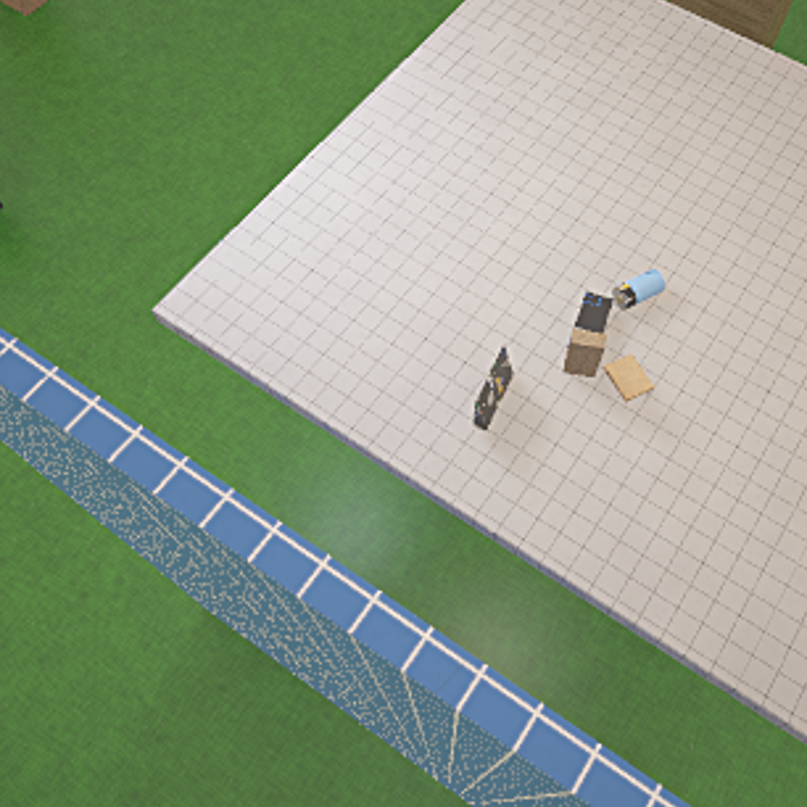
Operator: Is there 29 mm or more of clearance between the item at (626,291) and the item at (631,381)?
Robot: Yes.
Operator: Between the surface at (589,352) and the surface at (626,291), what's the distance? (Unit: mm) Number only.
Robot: 124
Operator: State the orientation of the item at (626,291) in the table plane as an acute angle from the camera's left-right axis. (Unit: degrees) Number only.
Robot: 28
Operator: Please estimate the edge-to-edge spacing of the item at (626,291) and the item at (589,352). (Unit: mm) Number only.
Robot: 85
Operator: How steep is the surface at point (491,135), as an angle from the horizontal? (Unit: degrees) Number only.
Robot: 0
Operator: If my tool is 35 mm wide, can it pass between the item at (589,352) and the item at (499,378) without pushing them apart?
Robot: Yes.
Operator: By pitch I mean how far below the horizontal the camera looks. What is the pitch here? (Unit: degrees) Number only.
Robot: 64
